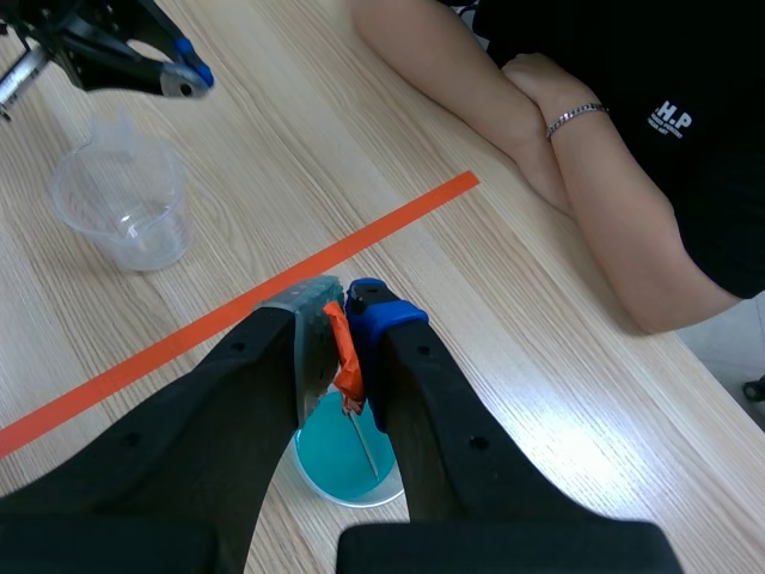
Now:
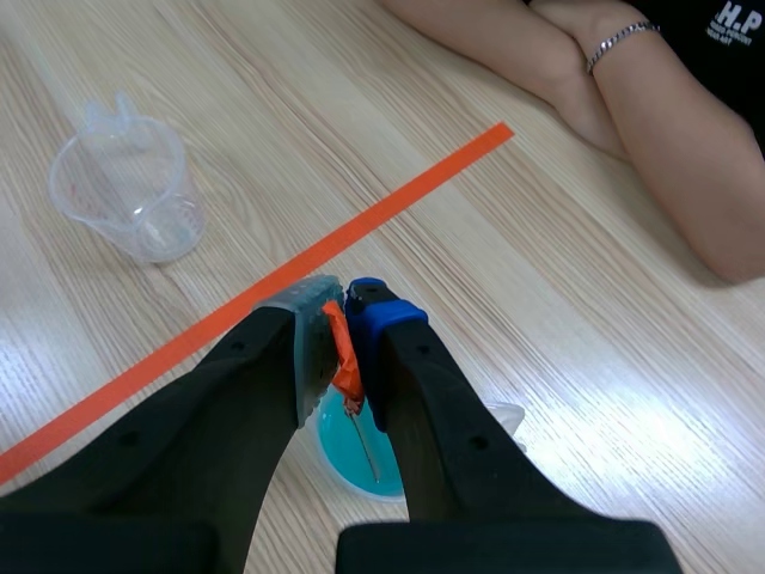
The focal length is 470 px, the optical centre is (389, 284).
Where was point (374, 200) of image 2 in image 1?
[351, 230]
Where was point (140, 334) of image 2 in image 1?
[119, 338]
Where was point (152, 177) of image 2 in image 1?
[141, 188]
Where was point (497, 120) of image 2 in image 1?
[466, 168]
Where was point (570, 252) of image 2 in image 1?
[519, 294]
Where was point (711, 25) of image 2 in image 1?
[652, 117]
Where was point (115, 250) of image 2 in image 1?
[98, 254]
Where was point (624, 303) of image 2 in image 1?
[560, 342]
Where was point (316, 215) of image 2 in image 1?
[296, 239]
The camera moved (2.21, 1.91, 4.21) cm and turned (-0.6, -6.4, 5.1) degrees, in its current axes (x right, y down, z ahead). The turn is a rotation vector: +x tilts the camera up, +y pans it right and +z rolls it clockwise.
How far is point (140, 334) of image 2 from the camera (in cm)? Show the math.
Same point in image 1: (119, 338)
Lens distortion: small
Without the rotation = (119, 338) rotated by (0.6, 6.4, -5.1) degrees = (190, 350)
Parallax in x = 190 - 140 = 50 px
Pixels from centre = 190 - 389 = -199 px
Depth = (focal length × move right - pixels from centre × move ahead) / parallax = (470 × 2.21 - (-199) × 4.21) / 50 = (1038.7 - (-837.79)) / 50 = 1876.49 / 50 = 37.5 cm
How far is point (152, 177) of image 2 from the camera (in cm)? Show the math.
Same point in image 1: (141, 188)
Lens distortion: small
Without the rotation = (141, 188) rotated by (0.6, 6.4, -5.1) degrees = (197, 207)
Parallax in x = 197 - 152 = 45 px
Pixels from centre = 197 - 389 = -192 px
Depth = (focal length × move right - pixels from centre × move ahead) / parallax = (470 × 2.21 - (-192) × 4.21) / 45 = (1038.7 - (-808.32)) / 45 = 1847.02 / 45 = 41.0 cm
